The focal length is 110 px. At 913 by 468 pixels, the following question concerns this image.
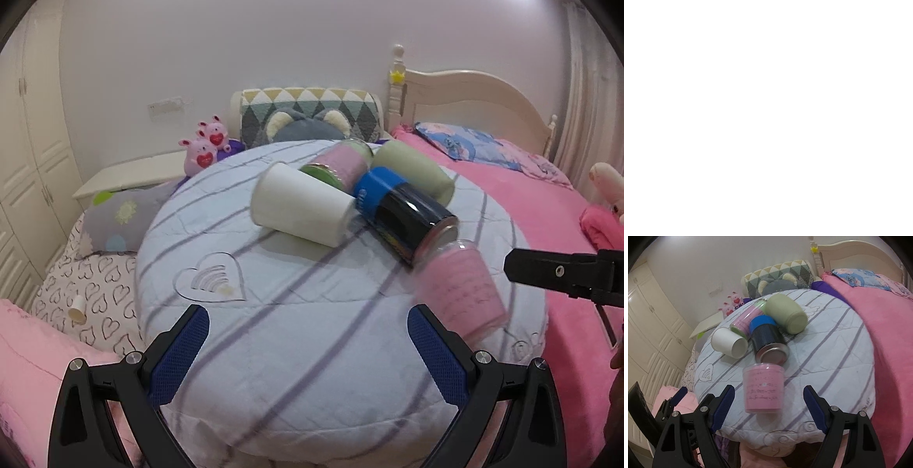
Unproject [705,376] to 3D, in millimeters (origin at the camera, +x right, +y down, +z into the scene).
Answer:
(-182, 52, 279)

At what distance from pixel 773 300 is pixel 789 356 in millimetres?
149

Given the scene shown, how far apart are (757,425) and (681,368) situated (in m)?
1.940

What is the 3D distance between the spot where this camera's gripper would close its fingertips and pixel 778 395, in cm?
2.4

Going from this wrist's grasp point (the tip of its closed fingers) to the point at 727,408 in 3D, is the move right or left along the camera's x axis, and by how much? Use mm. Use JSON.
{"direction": "left", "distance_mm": 40}

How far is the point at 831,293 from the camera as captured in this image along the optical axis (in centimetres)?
56.3

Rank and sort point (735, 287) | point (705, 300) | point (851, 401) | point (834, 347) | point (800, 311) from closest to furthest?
1. point (851, 401)
2. point (834, 347)
3. point (800, 311)
4. point (735, 287)
5. point (705, 300)

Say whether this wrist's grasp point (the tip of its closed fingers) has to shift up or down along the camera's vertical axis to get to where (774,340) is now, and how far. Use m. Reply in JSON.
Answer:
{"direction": "up", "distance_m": 0.066}

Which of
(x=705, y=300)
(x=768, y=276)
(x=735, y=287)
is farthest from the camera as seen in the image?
(x=705, y=300)

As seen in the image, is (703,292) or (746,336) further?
(703,292)

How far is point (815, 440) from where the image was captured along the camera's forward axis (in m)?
0.131

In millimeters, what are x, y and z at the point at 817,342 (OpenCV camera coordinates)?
(102, -32, 214)

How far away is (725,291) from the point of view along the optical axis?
1158 millimetres

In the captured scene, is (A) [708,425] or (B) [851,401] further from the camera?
(B) [851,401]

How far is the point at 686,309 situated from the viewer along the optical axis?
1343 millimetres

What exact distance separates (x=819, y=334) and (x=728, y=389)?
8.40 inches

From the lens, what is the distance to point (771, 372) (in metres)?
0.152

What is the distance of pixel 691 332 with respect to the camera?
5.552 ft

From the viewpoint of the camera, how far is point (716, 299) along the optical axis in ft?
4.116

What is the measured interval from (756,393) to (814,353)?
0.134m

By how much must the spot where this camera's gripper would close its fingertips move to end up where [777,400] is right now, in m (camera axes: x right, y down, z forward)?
(0.012, 0.021, 0.011)

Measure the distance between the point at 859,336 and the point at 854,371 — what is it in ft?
0.316

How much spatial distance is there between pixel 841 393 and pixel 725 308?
2.730 ft

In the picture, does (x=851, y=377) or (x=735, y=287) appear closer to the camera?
(x=851, y=377)

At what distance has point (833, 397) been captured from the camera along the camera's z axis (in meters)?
0.141

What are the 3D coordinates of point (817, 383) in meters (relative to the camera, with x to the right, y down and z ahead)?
(0.081, 0.042, 0.165)

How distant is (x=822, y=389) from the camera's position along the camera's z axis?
0.508 feet
